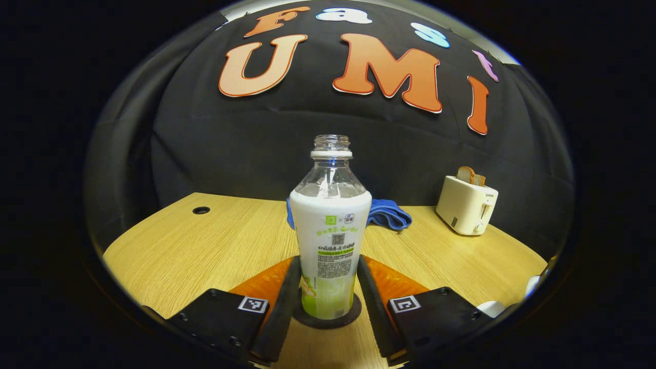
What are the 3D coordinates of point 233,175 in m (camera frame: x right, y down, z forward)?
(-0.309, -0.045, 0.473)

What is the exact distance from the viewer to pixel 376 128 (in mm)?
425

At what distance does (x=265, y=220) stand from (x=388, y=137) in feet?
1.406

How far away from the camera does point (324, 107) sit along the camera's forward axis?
402mm

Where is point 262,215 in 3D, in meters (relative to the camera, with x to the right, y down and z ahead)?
(-0.173, 0.084, 0.405)

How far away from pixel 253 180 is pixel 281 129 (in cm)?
19.8

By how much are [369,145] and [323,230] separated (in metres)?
0.408

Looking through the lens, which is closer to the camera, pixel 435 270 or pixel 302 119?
pixel 435 270

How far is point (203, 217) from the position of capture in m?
0.338

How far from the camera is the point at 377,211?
0.374 metres

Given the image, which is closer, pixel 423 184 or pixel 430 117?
pixel 430 117

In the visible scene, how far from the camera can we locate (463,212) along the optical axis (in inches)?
13.53

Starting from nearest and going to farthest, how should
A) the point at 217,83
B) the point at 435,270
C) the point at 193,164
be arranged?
the point at 435,270
the point at 217,83
the point at 193,164

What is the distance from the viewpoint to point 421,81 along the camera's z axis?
358mm

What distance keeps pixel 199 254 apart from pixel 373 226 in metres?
0.393

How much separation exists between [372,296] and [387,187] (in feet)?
1.530

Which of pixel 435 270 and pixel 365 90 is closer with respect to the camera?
pixel 435 270

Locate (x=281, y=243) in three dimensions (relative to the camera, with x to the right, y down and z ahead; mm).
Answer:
(-91, 123, 294)

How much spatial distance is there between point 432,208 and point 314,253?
2.029 ft

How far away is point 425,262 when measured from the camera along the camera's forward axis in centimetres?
23.7

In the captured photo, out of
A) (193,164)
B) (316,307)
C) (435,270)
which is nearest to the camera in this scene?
(316,307)

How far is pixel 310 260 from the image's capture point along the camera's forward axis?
0.345 ft

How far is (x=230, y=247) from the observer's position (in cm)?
25.3
